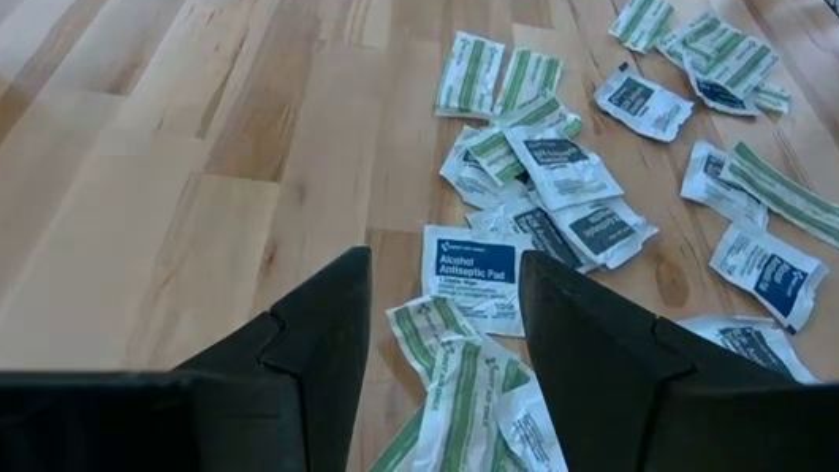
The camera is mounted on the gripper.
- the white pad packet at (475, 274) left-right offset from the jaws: 0.8 inches to the right
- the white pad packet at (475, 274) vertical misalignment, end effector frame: 2.4 inches down
